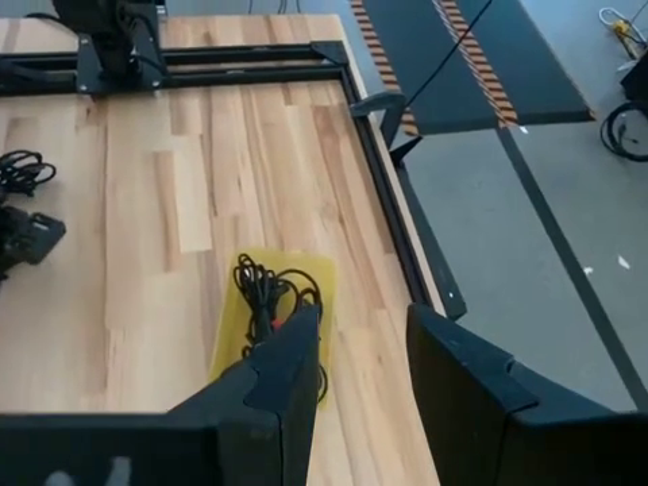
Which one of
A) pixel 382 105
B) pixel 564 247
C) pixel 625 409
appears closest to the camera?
pixel 382 105

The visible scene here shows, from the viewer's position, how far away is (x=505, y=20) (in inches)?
100.56

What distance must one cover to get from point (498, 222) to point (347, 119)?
1262mm

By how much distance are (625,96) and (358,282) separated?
8.305ft

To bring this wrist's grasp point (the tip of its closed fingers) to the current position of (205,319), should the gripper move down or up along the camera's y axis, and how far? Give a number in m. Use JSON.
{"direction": "down", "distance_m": 0.076}

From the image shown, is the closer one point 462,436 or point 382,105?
point 462,436

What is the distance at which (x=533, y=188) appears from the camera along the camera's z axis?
1.932 metres

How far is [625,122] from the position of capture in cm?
222.7

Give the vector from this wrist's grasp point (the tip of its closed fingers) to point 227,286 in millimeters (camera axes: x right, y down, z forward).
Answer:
(-137, 38, 465)

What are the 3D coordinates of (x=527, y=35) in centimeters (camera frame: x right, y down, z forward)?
(116.8, -119.1, 251.2)

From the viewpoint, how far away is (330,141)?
0.723 metres

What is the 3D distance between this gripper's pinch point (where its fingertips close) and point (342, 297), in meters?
0.485

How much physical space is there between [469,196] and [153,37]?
1457 mm

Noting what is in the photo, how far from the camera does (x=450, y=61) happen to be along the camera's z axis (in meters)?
2.279

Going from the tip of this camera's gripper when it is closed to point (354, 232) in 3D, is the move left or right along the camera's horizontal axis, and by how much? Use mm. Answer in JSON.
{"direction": "right", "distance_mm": 33}

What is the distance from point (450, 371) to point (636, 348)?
1.946 m

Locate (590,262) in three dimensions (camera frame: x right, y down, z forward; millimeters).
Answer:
(1085, 80, 1777)

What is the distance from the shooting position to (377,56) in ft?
7.223

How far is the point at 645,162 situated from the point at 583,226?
2.021ft

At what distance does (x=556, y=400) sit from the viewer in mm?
61

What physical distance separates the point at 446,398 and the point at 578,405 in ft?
0.080

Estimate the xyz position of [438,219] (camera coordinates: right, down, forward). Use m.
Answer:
(0.458, -0.095, 1.767)

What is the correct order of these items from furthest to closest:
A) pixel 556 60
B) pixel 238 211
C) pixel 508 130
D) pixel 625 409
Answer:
pixel 556 60, pixel 508 130, pixel 625 409, pixel 238 211

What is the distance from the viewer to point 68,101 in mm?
682

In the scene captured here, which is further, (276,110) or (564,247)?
(564,247)

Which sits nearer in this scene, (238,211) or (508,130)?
(238,211)

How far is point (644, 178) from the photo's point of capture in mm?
2066
